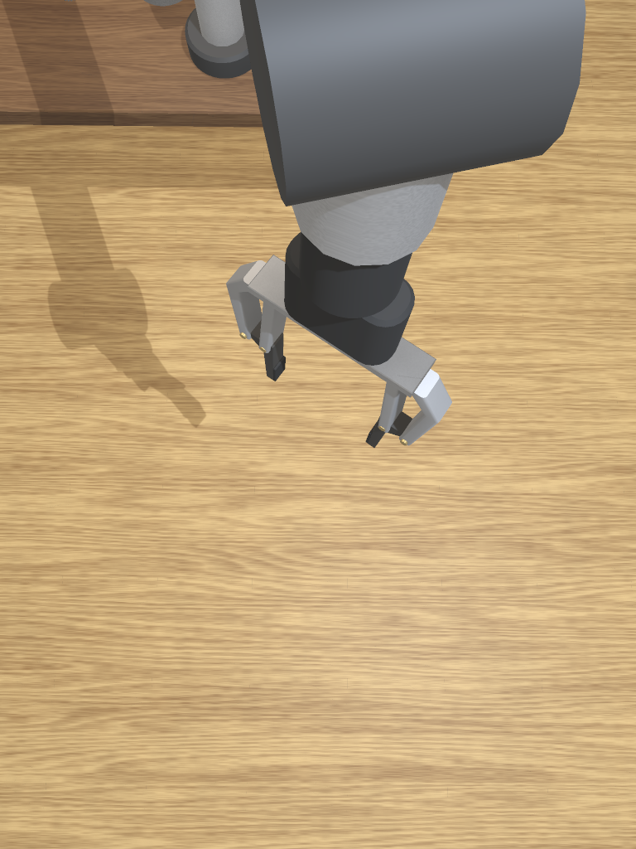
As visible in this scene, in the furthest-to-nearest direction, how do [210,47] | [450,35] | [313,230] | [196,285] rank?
[196,285]
[210,47]
[313,230]
[450,35]

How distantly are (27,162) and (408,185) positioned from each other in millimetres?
1541

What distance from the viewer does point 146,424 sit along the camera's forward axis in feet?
4.64

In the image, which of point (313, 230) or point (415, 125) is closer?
point (415, 125)

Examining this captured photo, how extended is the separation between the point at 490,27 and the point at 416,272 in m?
1.34

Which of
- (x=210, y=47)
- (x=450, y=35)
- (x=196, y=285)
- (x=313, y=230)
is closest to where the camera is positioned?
(x=450, y=35)

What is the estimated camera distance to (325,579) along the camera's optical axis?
135.3 cm

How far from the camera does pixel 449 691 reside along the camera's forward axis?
1.31 m

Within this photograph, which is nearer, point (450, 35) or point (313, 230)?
point (450, 35)

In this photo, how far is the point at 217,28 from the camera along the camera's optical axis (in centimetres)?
82.9

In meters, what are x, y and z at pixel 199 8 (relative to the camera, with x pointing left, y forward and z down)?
(0.133, 0.812, -0.466)

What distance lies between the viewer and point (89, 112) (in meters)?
0.88

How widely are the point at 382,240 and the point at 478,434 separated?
1208mm

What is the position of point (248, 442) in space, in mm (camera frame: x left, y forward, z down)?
(135, 1406, 35)

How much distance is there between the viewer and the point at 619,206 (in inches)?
59.57

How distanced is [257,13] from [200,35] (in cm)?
80.0

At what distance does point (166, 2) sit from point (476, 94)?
34.81 inches

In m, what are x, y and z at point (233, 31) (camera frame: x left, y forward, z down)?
(0.098, 0.838, -0.456)

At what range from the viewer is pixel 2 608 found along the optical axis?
4.396ft

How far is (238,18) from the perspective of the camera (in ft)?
2.72

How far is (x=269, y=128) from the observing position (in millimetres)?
203

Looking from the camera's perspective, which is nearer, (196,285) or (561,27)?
(561,27)
